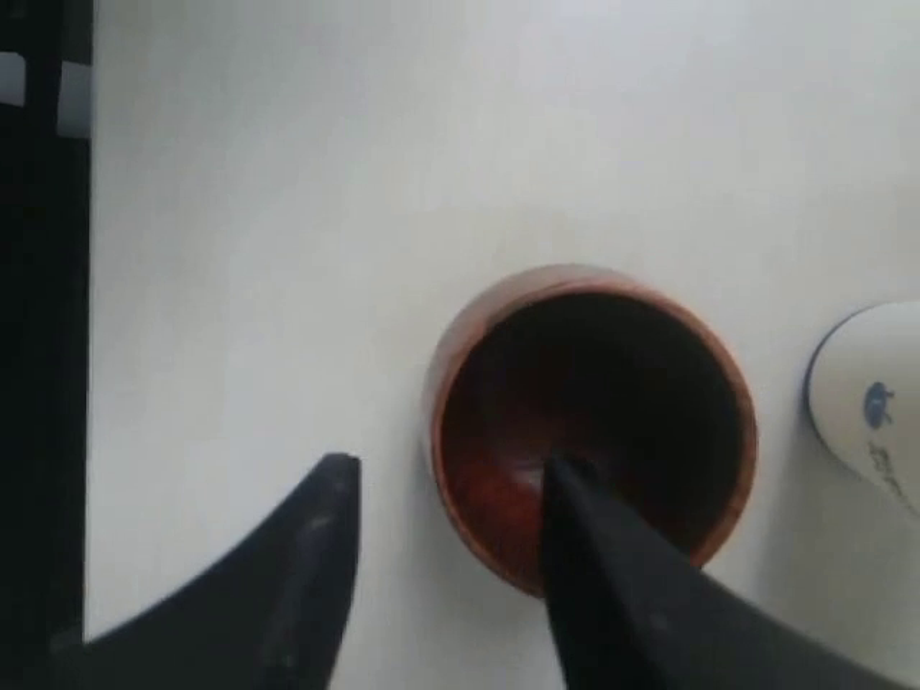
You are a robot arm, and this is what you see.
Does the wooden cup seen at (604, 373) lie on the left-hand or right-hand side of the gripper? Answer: right
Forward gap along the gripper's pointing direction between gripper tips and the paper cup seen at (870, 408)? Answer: 2 in
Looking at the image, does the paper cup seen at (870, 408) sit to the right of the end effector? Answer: yes
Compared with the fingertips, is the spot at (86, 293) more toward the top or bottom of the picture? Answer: top
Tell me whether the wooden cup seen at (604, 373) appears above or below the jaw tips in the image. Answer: above
